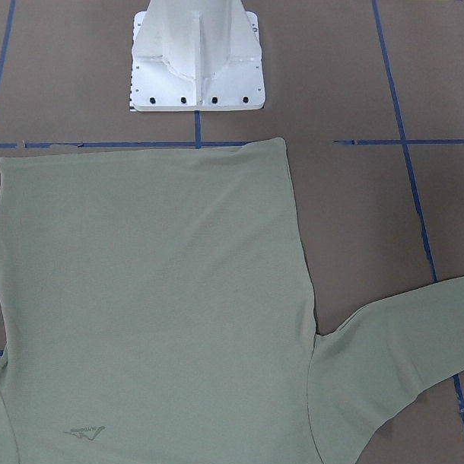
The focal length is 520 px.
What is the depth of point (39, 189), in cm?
93.4
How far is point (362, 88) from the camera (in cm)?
107.3
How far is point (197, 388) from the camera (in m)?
0.802
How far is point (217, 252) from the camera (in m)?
0.895
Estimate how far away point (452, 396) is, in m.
0.815
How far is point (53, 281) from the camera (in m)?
0.864
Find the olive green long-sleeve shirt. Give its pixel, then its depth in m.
(164, 362), 0.814 m
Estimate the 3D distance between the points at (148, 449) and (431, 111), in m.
0.841
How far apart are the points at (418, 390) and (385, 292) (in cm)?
17.0
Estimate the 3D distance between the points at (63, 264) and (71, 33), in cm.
54.7
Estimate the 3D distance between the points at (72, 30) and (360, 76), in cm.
61.6
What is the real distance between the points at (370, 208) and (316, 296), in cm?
20.9
